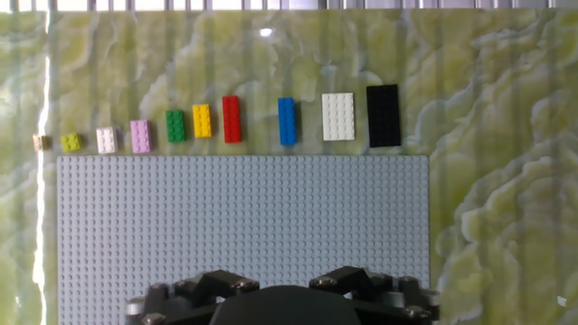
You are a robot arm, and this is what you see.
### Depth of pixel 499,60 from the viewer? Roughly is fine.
430 millimetres

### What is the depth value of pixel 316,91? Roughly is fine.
426 millimetres

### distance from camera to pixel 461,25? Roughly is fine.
429 millimetres

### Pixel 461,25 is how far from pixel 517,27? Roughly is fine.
59 millimetres

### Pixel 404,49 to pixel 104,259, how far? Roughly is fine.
379 millimetres

